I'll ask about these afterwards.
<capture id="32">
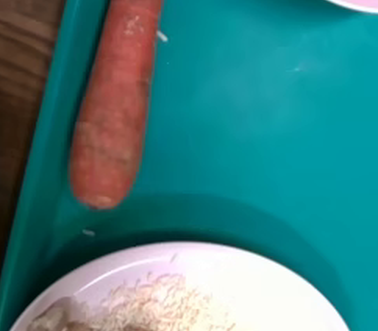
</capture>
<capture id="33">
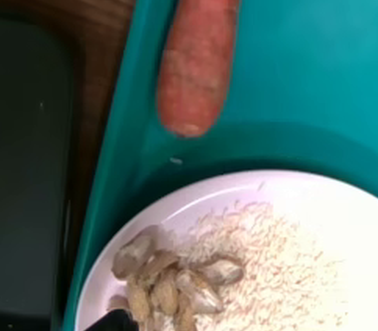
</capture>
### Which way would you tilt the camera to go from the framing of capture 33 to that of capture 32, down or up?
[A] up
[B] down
A

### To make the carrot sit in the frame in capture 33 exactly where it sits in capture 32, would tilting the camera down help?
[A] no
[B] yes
A

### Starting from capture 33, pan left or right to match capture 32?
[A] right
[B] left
A

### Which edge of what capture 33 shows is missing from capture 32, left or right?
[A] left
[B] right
A

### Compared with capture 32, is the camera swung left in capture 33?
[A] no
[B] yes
B

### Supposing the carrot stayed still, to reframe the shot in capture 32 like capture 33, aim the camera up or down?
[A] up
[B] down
B

